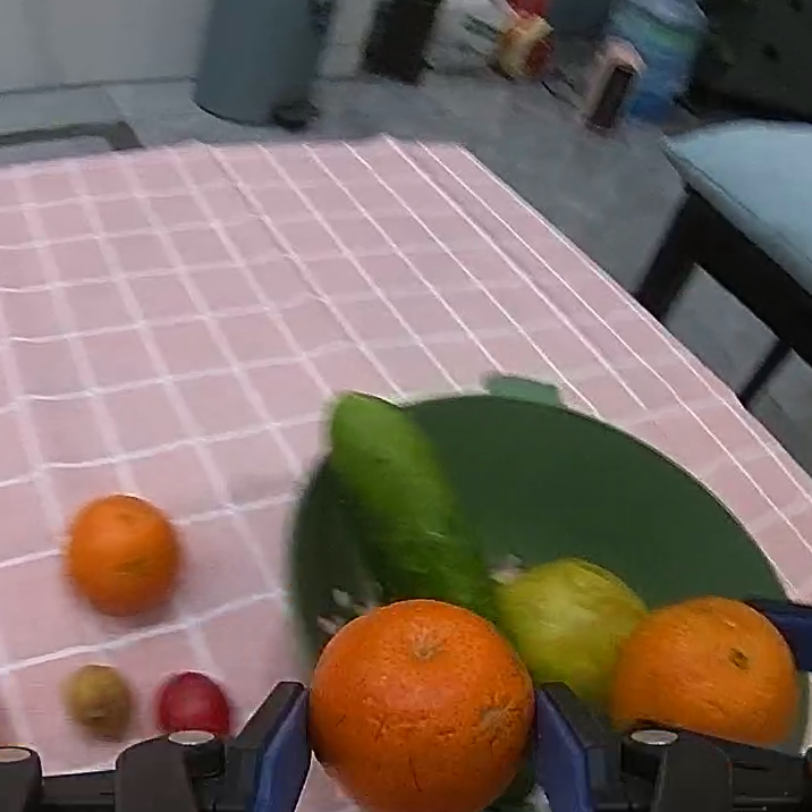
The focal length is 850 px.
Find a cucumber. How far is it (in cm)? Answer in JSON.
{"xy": [411, 506], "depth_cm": 27.8}
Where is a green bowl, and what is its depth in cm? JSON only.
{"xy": [609, 483], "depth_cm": 35.8}
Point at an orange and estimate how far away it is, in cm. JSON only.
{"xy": [422, 710], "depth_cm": 13.3}
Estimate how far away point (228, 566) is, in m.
0.35
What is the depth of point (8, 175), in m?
0.50
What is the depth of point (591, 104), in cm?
204.4
